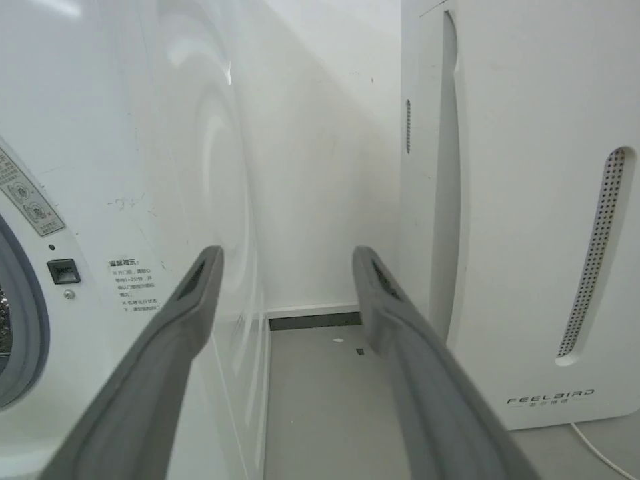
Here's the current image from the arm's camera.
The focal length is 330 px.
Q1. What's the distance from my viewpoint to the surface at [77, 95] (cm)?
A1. Seen from the camera, the surface at [77, 95] lies at a depth of 18.4 centimetres.

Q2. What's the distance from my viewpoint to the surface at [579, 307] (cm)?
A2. Seen from the camera, the surface at [579, 307] lies at a depth of 49.4 centimetres.

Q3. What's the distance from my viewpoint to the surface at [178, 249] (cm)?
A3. Seen from the camera, the surface at [178, 249] lies at a depth of 25.3 centimetres.

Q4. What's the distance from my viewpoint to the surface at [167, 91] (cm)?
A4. Seen from the camera, the surface at [167, 91] lies at a depth of 26.3 centimetres.

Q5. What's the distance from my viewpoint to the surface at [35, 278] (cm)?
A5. Seen from the camera, the surface at [35, 278] lies at a depth of 25.4 centimetres.

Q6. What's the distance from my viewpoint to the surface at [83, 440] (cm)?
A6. Seen from the camera, the surface at [83, 440] lies at a depth of 5.2 centimetres.

